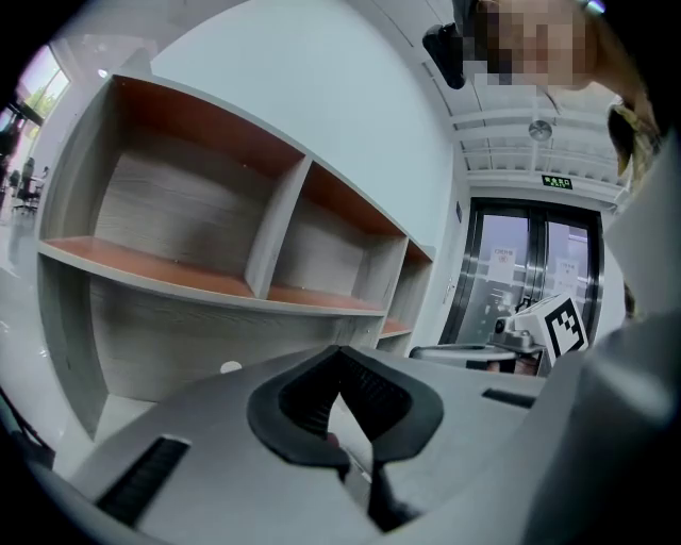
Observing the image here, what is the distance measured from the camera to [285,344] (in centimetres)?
37.9

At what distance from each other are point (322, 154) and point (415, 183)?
1.672ft

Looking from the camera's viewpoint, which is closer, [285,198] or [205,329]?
[285,198]

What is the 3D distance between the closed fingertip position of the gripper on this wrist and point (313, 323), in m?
0.334

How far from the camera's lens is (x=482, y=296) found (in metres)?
1.608

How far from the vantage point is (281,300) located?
0.219m

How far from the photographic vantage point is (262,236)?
0.236 meters

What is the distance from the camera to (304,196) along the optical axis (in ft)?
1.102

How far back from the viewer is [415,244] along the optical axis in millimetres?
442

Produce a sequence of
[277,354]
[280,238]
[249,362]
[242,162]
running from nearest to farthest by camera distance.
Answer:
[280,238]
[242,162]
[249,362]
[277,354]

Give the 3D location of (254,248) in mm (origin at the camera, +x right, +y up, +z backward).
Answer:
(-146, 37, -260)

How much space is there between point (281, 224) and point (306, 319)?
0.935ft

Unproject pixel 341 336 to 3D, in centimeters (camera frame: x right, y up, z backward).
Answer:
(0.7, -21.2, -48.3)

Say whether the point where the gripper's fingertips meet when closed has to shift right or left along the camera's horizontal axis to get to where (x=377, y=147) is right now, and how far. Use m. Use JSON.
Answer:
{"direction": "right", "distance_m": 0.120}

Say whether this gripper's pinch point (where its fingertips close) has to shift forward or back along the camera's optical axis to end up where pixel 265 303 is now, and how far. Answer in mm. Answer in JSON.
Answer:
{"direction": "forward", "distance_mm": 85}

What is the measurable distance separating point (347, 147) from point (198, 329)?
1.839 feet

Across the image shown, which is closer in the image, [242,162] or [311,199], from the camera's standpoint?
[242,162]

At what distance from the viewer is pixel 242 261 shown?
0.286 metres

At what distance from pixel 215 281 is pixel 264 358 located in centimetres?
25.5

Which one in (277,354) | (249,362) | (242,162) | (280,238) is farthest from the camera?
(277,354)

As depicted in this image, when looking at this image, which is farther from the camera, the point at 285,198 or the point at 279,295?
the point at 279,295

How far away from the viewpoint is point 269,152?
198 mm

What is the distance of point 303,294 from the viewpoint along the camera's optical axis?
0.321 meters

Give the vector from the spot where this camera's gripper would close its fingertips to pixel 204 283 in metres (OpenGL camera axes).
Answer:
(-0.178, 0.036, -0.059)

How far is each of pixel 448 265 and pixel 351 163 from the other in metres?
1.458

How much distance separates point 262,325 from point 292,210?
0.268 m

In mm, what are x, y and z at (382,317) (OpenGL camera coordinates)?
(113, -124, -397)
